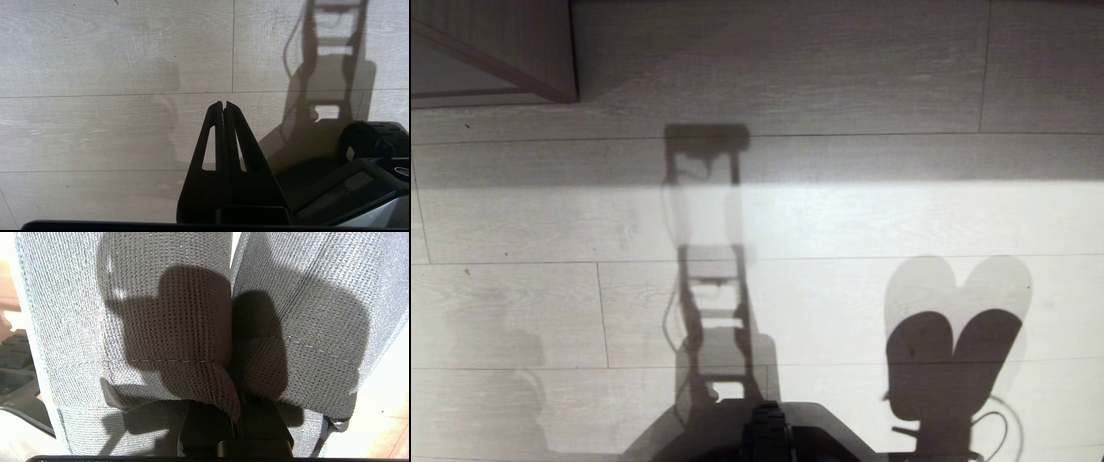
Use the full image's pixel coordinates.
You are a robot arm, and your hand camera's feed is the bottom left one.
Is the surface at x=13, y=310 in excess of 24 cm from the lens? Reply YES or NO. YES.
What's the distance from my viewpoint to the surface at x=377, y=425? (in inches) Roughly 20.9 in.
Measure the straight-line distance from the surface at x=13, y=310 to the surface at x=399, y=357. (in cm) Roughly 85.1 cm.
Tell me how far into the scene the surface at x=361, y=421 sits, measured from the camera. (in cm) Roughly 53.0 cm.
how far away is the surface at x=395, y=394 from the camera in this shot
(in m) Roughly 0.500 m.
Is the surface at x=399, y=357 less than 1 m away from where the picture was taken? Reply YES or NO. YES.
